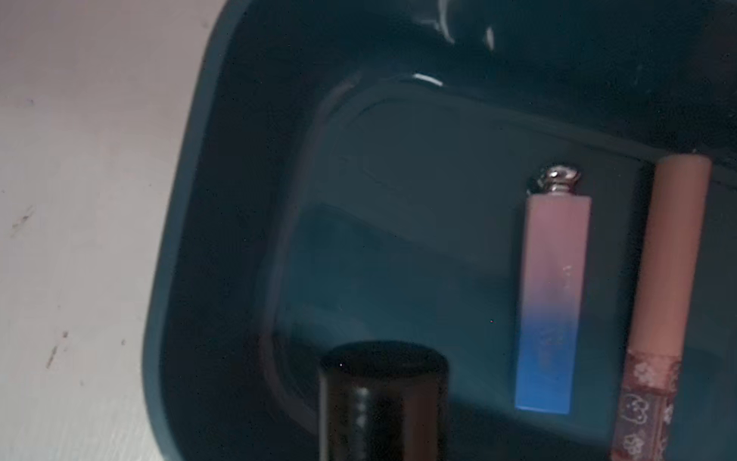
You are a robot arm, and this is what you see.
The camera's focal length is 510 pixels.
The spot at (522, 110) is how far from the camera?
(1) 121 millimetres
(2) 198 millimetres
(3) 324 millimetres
(2) 198 millimetres

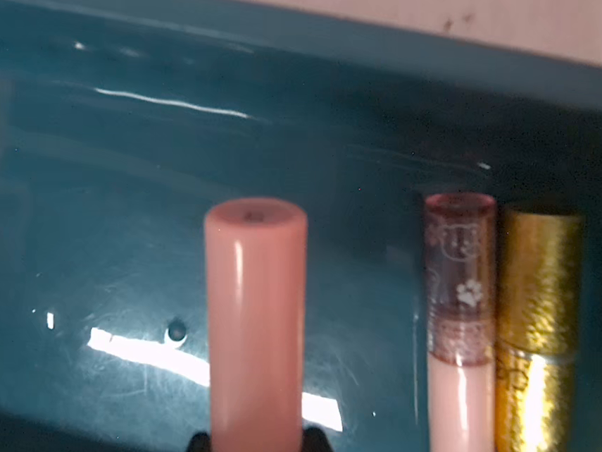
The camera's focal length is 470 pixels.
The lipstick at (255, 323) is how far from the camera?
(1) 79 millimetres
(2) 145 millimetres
(1) 79 millimetres

